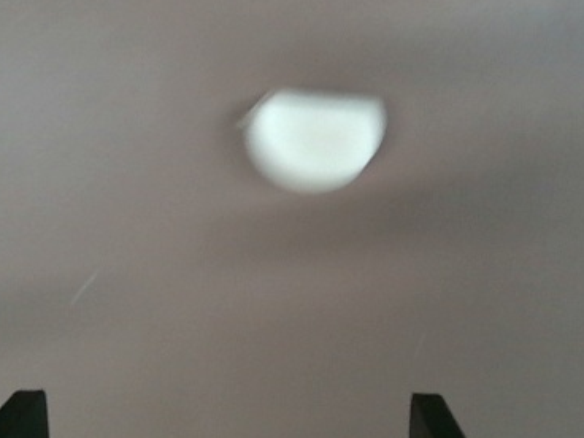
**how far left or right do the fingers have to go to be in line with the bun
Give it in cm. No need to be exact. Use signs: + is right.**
3

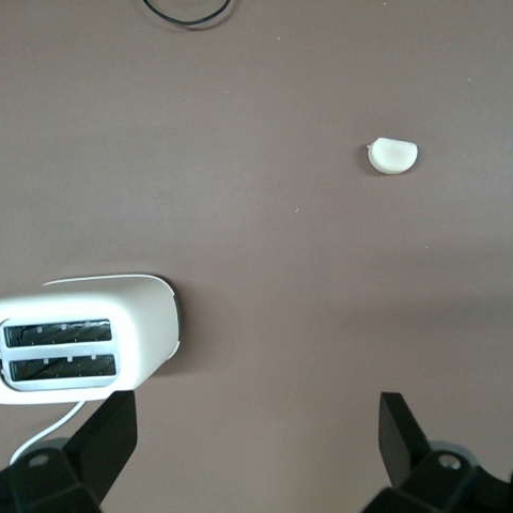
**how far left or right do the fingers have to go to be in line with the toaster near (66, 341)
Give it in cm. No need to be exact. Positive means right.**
-27

